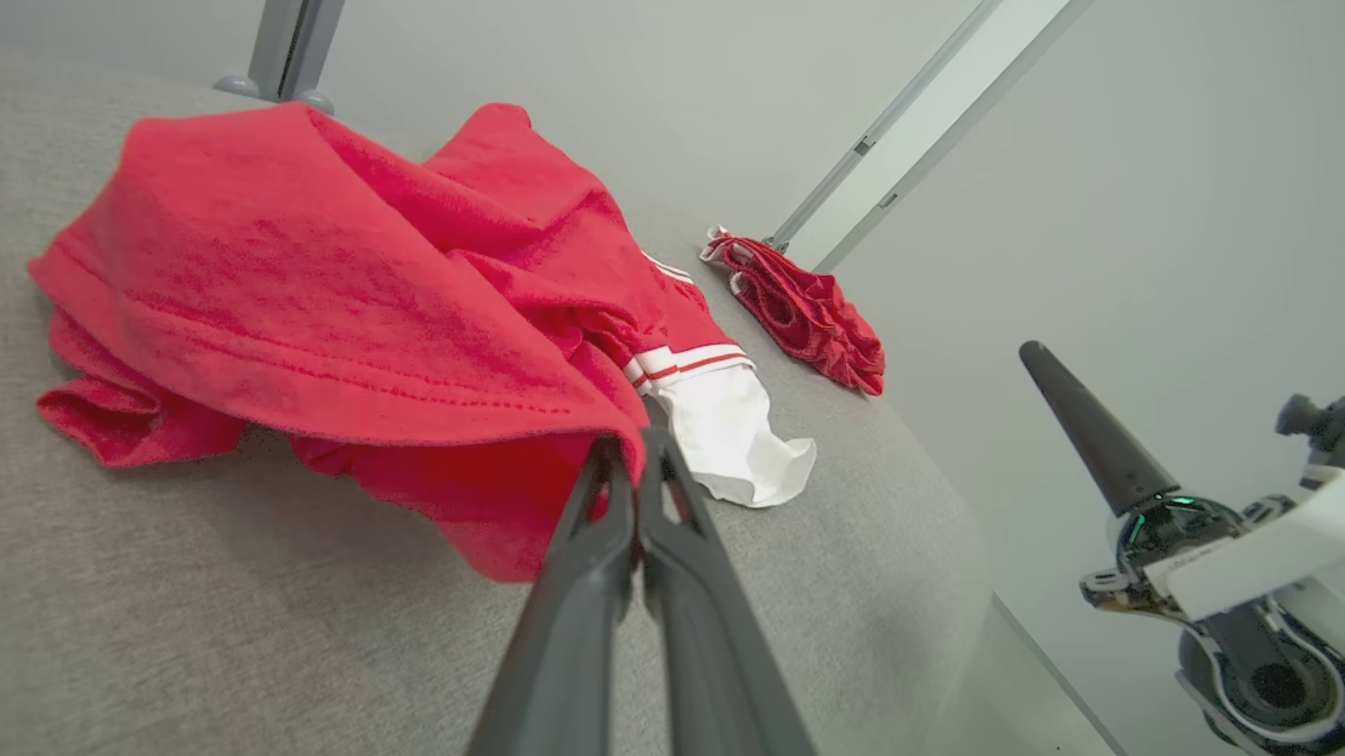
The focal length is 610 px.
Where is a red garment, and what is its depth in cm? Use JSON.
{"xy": [802, 310], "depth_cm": 46.5}
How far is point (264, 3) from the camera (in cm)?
51.0
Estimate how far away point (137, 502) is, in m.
0.149
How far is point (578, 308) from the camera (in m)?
0.266
